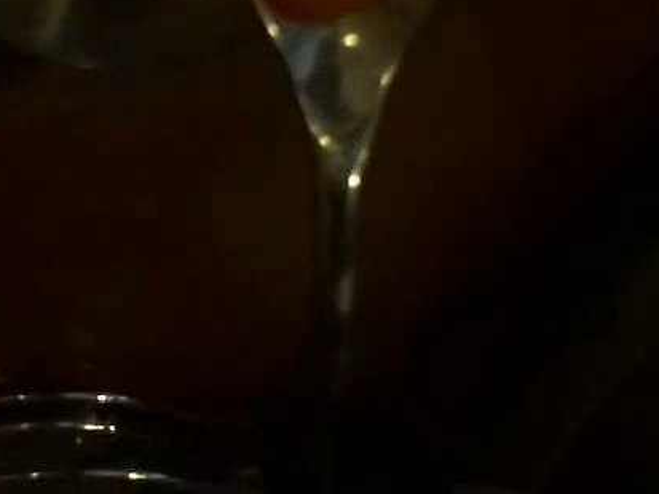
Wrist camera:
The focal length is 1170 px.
### From where the camera stands, is the spot at [319, 90] or the spot at [34, 8] closer? Tell me briefly.
That would be the spot at [319, 90].

### The shiny metal spoon @ [350, 78] from the spot at [35, 346], distance? Tell me briefly.
That's roughly 183 millimetres.

### Which is nearer to us in this shot, the spot at [251, 316] or the shiny metal spoon @ [350, 78]? Tell me briefly.
The shiny metal spoon @ [350, 78] is closest.

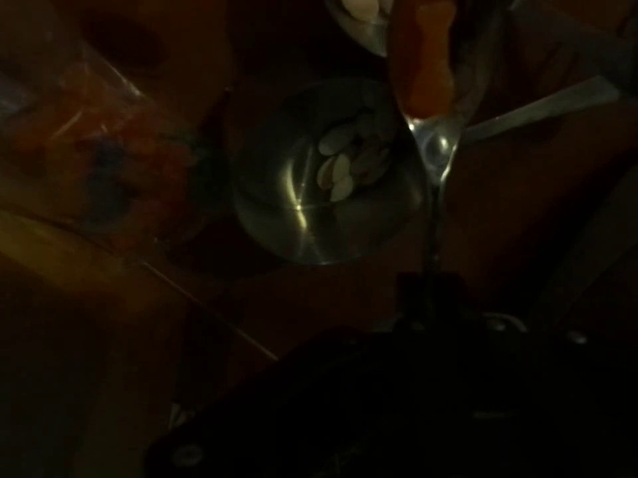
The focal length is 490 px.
### From where the camera stands, is the spot at [587, 247] or the spot at [270, 324] closer? Tell me briefly.
That would be the spot at [587, 247].

### The spot at [155, 258] from the cup @ [347, 228], distance? Tell me briefly.
That's roughly 100 millimetres.

### Which is nearer to us in this shot, the spot at [599, 145] or the spot at [171, 30]? Tell me briefly.
The spot at [171, 30] is closest.

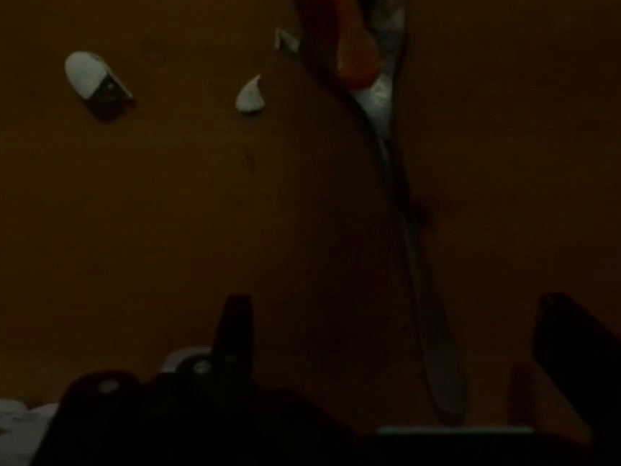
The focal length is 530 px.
### From where the camera stands, is the spot at [337, 16] or the spot at [445, 411] closer? Tell me briefly.
That would be the spot at [337, 16].

### The metal spoon @ [410, 230] from the table @ [50, 232], distance? Tell me briefly.
That's roughly 123 millimetres.

